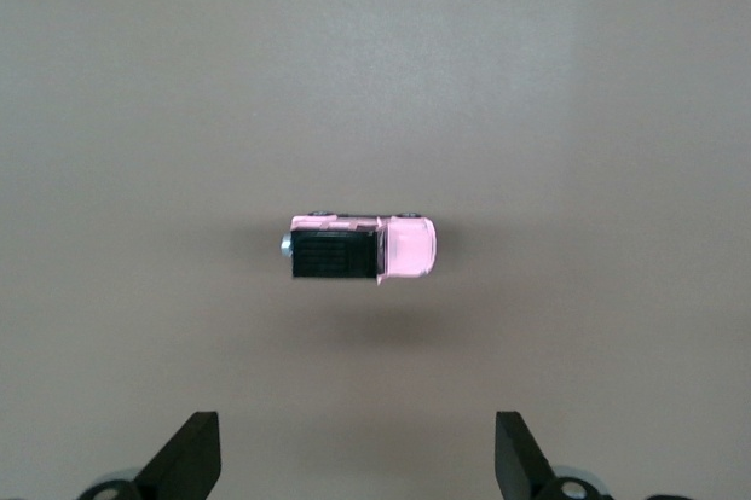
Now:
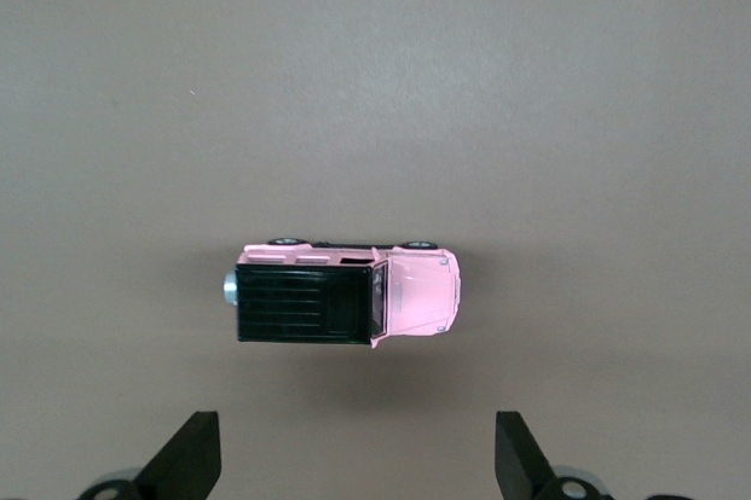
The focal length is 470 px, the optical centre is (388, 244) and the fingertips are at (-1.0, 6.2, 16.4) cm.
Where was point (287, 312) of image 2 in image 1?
[324, 258]
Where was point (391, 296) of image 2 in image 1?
[389, 249]
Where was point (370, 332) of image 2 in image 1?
[376, 272]
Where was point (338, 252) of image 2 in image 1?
[354, 220]
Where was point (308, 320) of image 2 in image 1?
[337, 264]
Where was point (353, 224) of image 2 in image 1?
[364, 201]
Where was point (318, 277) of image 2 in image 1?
[343, 237]
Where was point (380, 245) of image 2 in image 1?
[382, 215]
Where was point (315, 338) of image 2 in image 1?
[341, 275]
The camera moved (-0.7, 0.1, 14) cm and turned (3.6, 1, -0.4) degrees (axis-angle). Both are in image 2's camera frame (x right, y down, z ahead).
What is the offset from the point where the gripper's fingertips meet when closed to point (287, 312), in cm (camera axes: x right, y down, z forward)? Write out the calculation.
In image 1: (324, 258)
Lens distortion: small
Corrected for the turn = (324, 258) rotated by (-3.6, -1, 0.4) degrees = (315, 287)
Disparity in x = 315 - 287 = 28 px
Pixels from centre = 315 - 388 = -73 px
Depth = (focal length × move right - pixels from centre × move ahead) / disparity = (470 × (-0.7) - (-73) × 14) / 28 = (-329 - (-1022)) / 28 = 693 / 28 = 24.8 cm
Right of the camera = (x - centre x) × depth / focal length = (287 - 388) × 24.8 / 470 = -5.3 cm
Down from the camera = (y - centre y) × depth / focal length = (312 - 244) × 24.8 / 470 = 3.6 cm
Offset = (right, down, depth) - fingertips = (-5.3, 3.6, 24.8) - (-1.0, 6.2, 16.4) = (-4.3, -2.6, 8.4) cm
Is that point where the fingertips would close? no
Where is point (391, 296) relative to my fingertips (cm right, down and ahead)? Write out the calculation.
In image 1: (389, 249)
Lens distortion: small
Corrected for the turn = (389, 249) rotated by (-3.6, -1, 0.4) degrees = (381, 279)
Disparity in y = 279 - 296 = -17 px
Pixels from centre = 279 - 244 = 35 px
Depth = (focal length × move down - pixels from centre × move ahead) / disparity = (470 × 0.1 - 35 × 14) / (-17) = (47 - 490) / (-17) = -443 / (-17) = 26.1 cm
Right of the camera = (x - centre x) × depth / focal length = (391 - 388) × 26.1 / 470 = 0.2 cm
Down from the camera = (y - centre y) × depth / focal length = (296 - 244) × 26.1 / 470 = 2.9 cm
Offset = (right, down, depth) - fingertips = (0.2, 2.9, 26.1) - (-1.0, 6.2, 16.4) = (1.2, -3.3, 9.7) cm
Is that point where the fingertips would close? no
